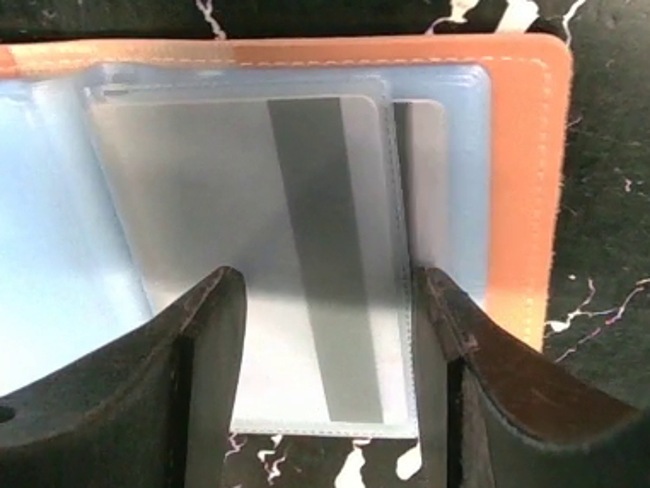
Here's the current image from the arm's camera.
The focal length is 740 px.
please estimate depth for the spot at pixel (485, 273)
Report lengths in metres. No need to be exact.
It's roughly 0.15 m from the lens.

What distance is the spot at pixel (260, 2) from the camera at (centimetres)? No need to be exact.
Depth: 13 cm.

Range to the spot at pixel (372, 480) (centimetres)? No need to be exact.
That's 22 cm.

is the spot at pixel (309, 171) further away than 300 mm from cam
No.

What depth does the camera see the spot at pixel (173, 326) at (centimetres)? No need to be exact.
Depth: 11 cm.

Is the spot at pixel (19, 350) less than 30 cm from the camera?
Yes.

